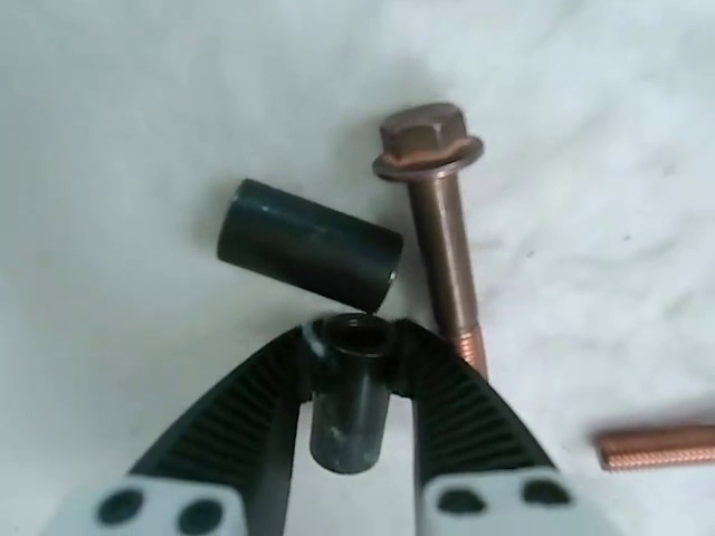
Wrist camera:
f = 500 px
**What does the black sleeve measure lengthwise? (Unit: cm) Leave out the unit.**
4.1

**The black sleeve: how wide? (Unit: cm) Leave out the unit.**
1.9

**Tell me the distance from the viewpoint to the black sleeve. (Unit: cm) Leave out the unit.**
11.9

